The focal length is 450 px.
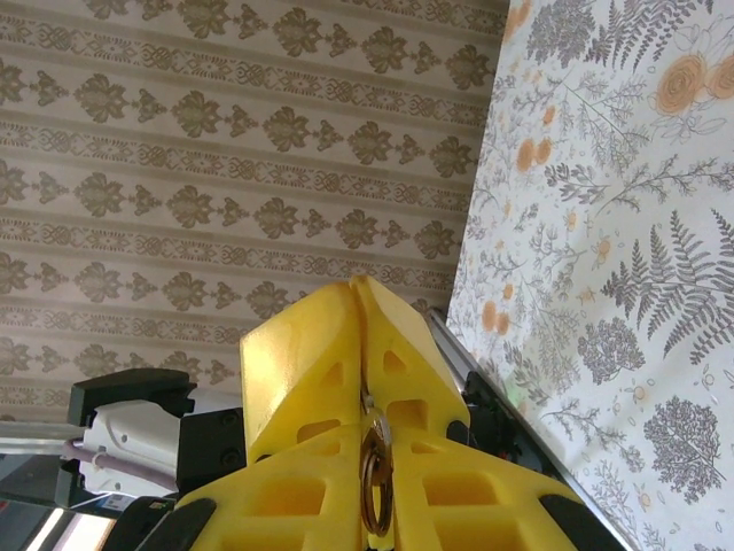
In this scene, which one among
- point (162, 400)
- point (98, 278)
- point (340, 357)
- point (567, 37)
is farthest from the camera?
point (98, 278)

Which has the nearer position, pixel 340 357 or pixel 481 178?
pixel 340 357

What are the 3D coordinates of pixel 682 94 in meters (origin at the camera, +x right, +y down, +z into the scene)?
(0.222, -0.128, 0.314)

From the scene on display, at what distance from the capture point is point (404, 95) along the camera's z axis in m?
0.712

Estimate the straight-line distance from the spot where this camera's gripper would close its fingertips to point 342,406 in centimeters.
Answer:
1.1

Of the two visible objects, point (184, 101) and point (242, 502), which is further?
point (184, 101)

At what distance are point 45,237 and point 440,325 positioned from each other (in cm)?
64.6

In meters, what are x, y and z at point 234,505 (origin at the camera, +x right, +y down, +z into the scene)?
(-0.019, 0.032, 0.062)

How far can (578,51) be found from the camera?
446mm

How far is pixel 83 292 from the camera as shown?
0.718 m

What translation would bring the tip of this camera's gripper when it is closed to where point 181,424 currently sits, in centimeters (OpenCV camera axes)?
(-6.5, 1.5, 5.7)

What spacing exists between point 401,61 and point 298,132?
0.196 meters

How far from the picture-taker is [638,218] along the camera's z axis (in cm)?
34.3

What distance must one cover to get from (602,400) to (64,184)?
0.763 meters

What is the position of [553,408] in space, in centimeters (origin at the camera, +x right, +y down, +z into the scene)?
(17.4, 12.6, 42.3)

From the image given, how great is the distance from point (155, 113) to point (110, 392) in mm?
472

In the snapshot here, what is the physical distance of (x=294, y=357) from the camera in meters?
0.095

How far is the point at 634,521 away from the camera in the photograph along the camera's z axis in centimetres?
31.4

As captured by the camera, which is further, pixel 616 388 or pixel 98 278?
pixel 98 278

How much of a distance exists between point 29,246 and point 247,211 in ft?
1.112

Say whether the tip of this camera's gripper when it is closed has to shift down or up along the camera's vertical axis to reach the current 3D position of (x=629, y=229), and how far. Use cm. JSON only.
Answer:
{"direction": "up", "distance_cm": 7.2}

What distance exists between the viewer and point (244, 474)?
0.231ft

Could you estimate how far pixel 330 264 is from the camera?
76.5cm

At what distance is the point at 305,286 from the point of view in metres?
0.768

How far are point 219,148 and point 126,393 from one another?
44.0 centimetres

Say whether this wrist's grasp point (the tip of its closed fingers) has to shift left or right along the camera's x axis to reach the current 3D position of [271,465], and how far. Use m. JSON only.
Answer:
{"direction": "left", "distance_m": 0.017}

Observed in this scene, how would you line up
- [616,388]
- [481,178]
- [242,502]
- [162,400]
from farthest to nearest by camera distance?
[481,178], [162,400], [616,388], [242,502]
